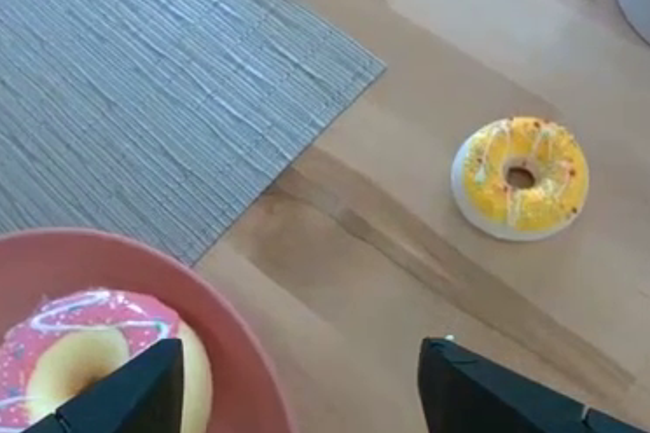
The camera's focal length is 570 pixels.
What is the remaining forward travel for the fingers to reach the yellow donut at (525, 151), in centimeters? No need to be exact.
12cm.

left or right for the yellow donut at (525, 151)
Right.

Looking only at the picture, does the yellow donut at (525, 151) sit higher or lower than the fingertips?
Higher.

